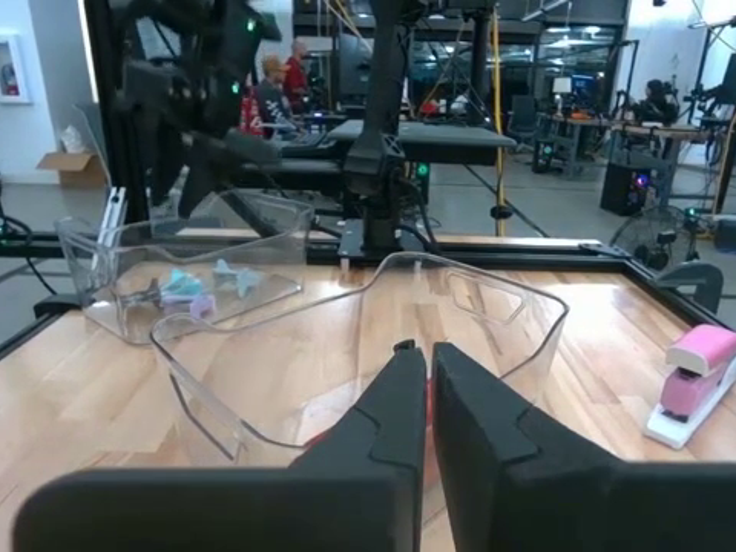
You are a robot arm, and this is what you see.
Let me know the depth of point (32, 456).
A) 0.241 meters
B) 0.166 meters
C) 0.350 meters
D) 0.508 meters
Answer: C
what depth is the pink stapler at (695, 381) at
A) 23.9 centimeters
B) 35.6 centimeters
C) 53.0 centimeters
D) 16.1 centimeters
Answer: B
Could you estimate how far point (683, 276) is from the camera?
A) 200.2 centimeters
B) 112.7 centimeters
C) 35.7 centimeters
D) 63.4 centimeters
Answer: D
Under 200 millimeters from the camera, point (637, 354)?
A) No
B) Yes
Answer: A
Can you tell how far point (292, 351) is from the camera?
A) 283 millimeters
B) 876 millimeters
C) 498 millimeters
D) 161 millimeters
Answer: C
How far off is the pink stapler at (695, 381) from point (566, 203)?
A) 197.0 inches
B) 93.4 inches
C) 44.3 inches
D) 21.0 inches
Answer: A
